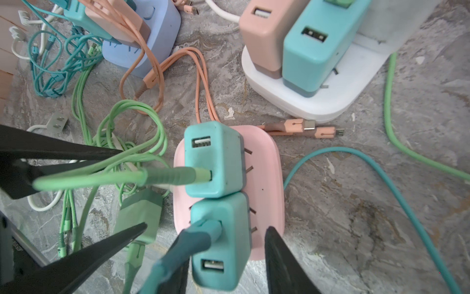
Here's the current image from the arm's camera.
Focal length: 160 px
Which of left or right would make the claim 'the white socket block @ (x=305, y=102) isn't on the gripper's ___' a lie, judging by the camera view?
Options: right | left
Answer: right
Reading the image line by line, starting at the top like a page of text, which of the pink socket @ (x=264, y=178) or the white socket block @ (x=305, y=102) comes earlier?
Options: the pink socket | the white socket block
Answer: the white socket block
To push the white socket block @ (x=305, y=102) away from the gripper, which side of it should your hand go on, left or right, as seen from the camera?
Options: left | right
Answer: left
